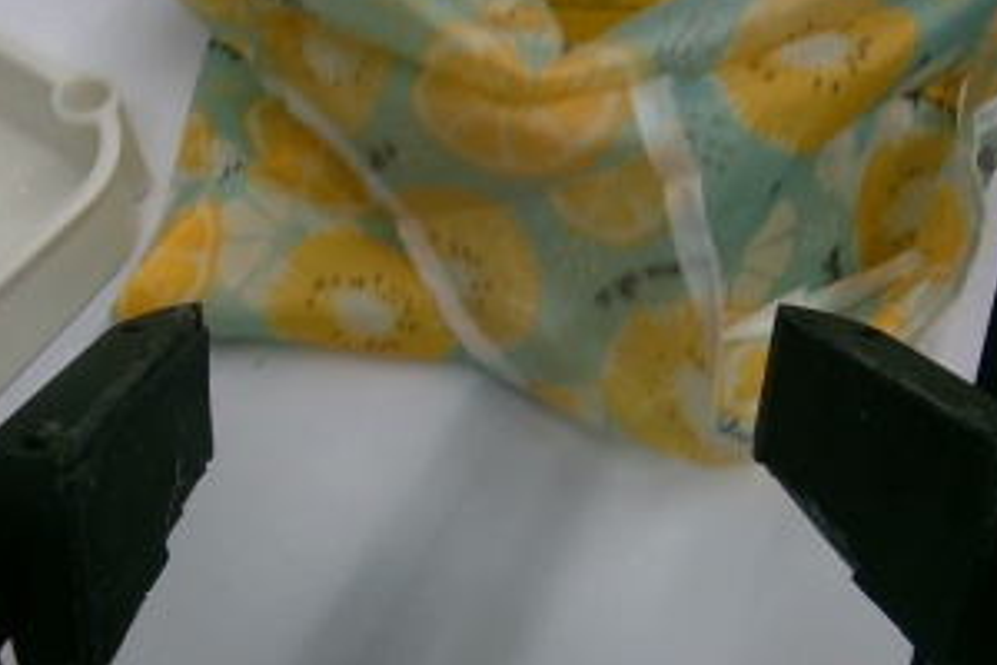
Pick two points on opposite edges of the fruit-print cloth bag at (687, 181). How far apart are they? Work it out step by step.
Actual size ≈ 20.4 cm
Opposite edges: (177, 181), (982, 181)
Size in pixels = 982 − 177 = 805 px
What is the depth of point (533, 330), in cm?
16.9
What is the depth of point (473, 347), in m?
0.18
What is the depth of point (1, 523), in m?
0.06
